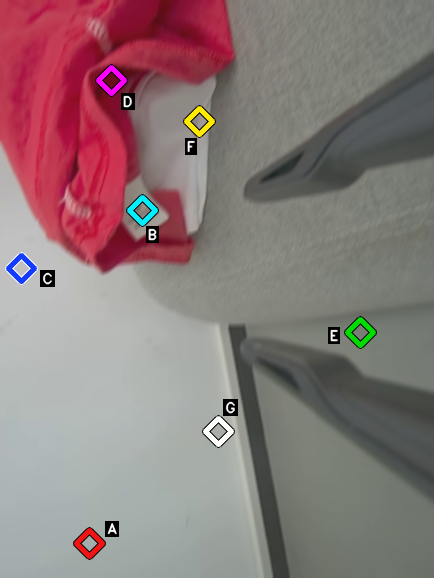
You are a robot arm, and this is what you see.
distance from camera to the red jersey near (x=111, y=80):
0.15 m.
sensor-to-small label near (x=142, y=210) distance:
0.20 m.
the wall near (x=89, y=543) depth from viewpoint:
0.50 m.
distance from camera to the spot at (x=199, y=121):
0.20 m.
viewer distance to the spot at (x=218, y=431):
0.65 m.
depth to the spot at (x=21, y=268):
0.51 m.
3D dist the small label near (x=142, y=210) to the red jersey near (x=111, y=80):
0.07 m.
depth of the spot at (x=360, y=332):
0.52 m.
